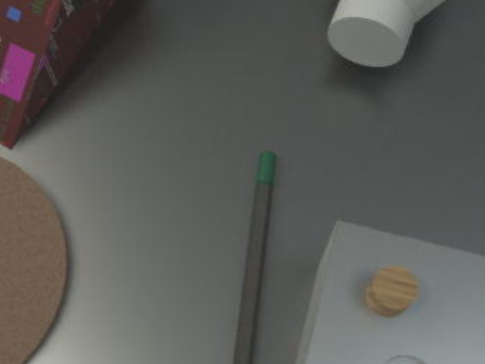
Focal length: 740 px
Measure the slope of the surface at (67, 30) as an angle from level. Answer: Approx. 90 degrees
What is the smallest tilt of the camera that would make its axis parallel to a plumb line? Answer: Approx. 22 degrees
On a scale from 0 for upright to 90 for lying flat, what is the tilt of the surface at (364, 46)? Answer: Approx. 0 degrees
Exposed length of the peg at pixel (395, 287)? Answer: Approx. 1.1 cm
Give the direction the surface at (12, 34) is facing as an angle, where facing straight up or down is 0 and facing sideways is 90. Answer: Approx. 34 degrees
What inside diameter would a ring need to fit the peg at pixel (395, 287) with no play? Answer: Approx. 1.3 cm
